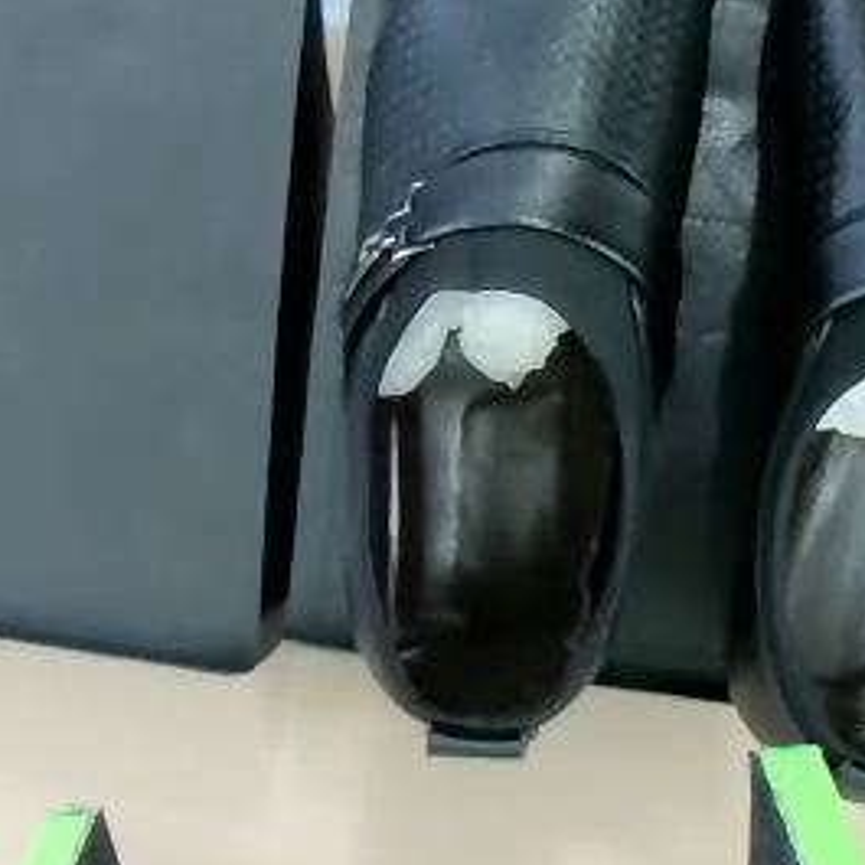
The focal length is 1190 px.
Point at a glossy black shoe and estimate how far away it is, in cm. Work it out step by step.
Location: (536, 66)
Endpoints: (363, 216), (677, 258)
Size in the image = √((677 − 363)² + (258 − 216)²) = 317 px
Actual size ≈ 7.5 cm
Depth = focal length × actual size / size in the image = 1190 × 7.5 / 317 = 28.2 cm
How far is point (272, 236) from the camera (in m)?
0.34
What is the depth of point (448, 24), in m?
0.28
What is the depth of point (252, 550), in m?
0.36
